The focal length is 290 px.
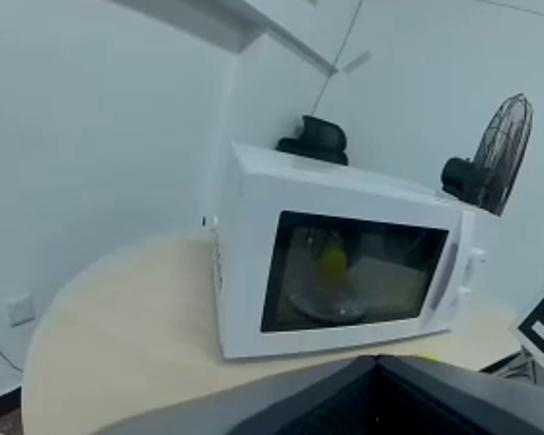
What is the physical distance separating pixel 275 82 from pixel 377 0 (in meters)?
0.960

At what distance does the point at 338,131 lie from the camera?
1656 millimetres

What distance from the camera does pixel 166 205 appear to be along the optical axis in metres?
1.274

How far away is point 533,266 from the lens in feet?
3.921

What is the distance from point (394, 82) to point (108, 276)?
168.3cm

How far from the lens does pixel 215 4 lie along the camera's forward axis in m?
1.058

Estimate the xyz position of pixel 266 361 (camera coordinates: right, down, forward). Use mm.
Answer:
(-16, 198, 394)

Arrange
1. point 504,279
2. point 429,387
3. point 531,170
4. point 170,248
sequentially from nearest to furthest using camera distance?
point 429,387, point 170,248, point 531,170, point 504,279

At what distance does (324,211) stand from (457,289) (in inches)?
11.77

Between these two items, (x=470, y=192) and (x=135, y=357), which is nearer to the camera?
(x=135, y=357)

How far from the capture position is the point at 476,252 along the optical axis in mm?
411

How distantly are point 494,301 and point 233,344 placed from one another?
71.3cm

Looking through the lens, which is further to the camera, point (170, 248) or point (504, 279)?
point (504, 279)

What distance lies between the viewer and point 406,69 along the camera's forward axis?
4.900 ft

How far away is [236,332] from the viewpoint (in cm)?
36.7

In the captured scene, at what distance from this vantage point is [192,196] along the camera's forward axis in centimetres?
137.0

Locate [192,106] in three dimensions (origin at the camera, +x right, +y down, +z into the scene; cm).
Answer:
(-33.7, -44.2, 119.8)

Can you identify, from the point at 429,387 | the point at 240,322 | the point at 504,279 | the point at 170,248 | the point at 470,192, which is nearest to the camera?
the point at 429,387

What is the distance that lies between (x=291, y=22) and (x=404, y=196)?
1.214m

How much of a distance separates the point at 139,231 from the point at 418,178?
4.665 ft

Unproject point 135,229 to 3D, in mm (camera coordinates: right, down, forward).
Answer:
(-538, 45, 1186)

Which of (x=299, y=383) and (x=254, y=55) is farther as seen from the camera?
(x=254, y=55)

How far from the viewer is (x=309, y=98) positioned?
1.605 metres
